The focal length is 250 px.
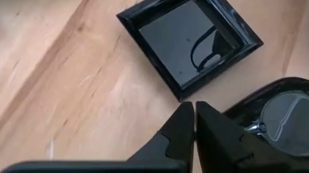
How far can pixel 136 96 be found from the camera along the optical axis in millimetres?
144

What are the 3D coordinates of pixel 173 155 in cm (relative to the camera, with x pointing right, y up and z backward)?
(0.5, -1.7, -6.2)

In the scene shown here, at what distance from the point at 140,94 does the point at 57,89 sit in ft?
0.15

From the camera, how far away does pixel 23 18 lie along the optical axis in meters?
0.16

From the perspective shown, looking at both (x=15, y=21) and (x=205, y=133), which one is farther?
(x=15, y=21)

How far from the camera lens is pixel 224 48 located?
0.15 metres

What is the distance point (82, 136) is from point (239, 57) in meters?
0.10

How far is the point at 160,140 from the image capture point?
0.230 feet

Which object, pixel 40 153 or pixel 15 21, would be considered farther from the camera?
pixel 15 21

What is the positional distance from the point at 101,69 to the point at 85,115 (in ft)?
0.09

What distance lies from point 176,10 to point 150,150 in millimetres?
113

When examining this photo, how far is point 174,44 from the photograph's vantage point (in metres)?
0.15

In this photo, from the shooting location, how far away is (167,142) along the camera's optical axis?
0.228 ft

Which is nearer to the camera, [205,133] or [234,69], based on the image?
[205,133]

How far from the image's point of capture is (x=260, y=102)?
0.447ft

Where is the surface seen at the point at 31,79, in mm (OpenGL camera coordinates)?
(-70, 5, -145)

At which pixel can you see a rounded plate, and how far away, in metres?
[298,121], 0.134 metres

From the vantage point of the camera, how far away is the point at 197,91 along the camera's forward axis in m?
0.14
